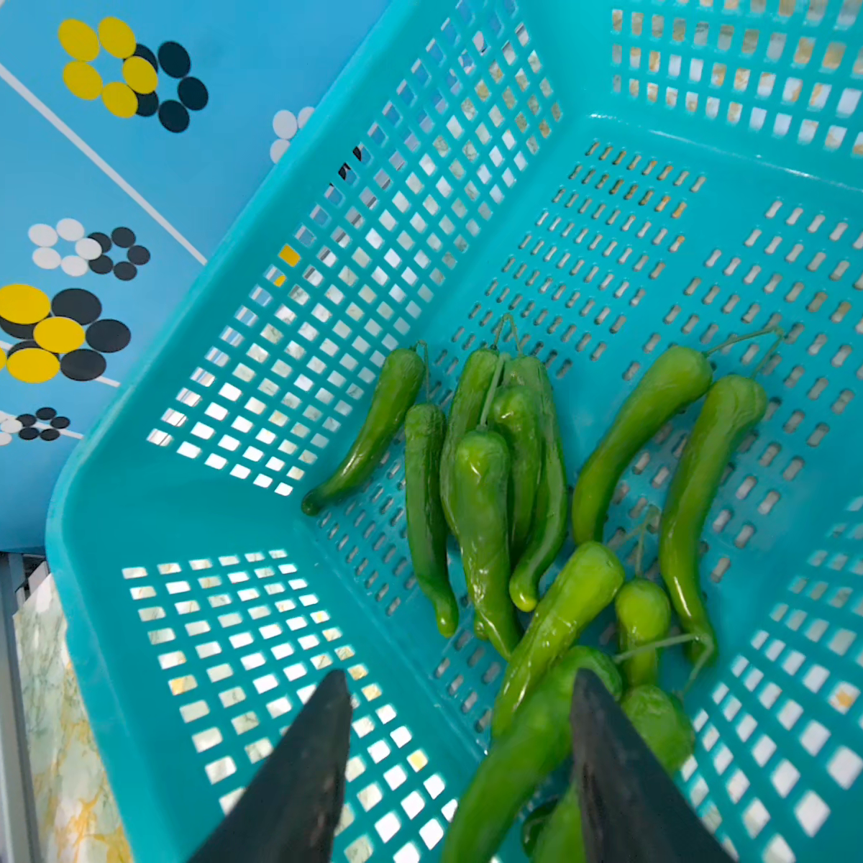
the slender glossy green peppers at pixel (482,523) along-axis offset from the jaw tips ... 0.097 meters
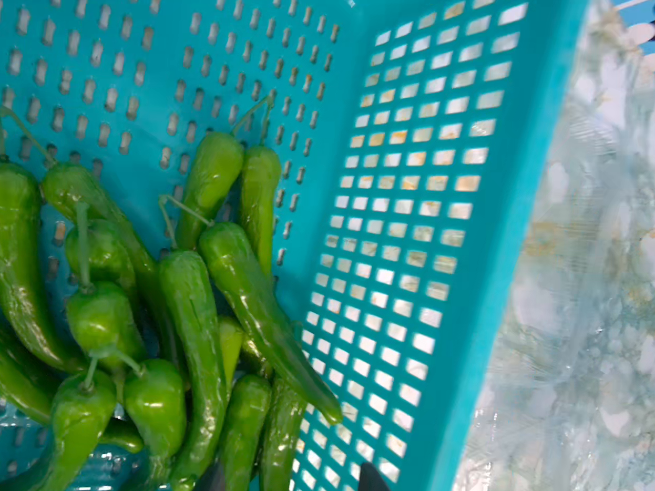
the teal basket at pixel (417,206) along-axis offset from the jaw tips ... 0.107 meters
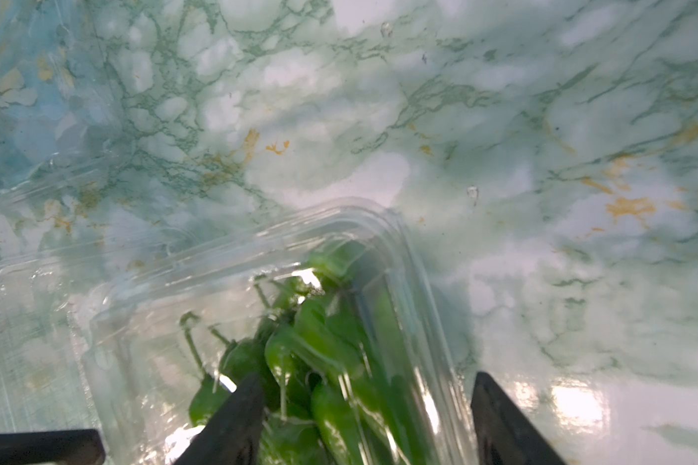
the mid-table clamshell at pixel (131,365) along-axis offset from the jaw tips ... 0.084 meters
